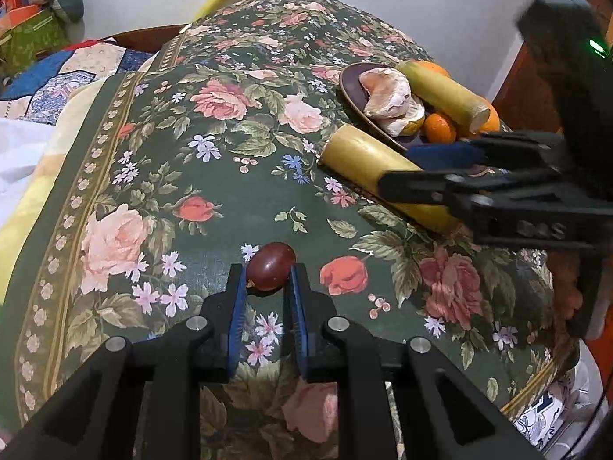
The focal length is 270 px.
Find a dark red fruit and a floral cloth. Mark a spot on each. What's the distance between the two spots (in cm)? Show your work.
Dark red fruit: pixel (268, 268), depth ≈ 11.6 cm
Floral cloth: pixel (190, 165), depth ≈ 16.6 cm
Gap in the image plane ≈ 7.3 cm
Depth gap = 16.6 - 11.6 = 5.0 cm
Total distance = √(gap in the image plane² + depth gap²) = √(7.3² + 5.0²) = 8.8 cm
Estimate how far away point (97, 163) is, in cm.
19.1
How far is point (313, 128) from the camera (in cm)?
21.7
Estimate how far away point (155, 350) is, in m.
0.065
